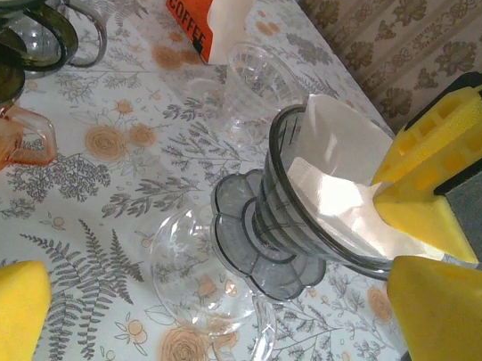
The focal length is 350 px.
To swap the white paper coffee filter located at (342, 147) and the mug located at (41, 44), which way should someone at the camera slide the white paper coffee filter located at (342, 147), left or right?
Options: right | left
Answer: left
Counting pixel columns from the left edge, does the white paper coffee filter located at (342, 147) come before the middle column?
Options: no | yes
Answer: no
